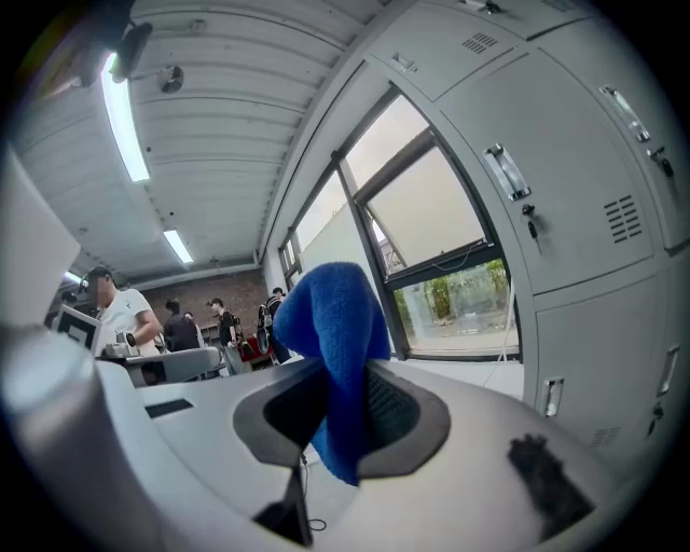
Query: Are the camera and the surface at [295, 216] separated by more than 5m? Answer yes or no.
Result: no
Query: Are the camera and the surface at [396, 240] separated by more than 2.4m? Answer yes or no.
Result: no
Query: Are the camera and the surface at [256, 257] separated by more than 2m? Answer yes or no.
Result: yes
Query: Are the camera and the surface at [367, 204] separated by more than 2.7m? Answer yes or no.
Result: no
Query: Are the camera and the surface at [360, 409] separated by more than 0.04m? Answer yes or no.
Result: yes
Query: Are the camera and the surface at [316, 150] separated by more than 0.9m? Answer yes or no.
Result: yes
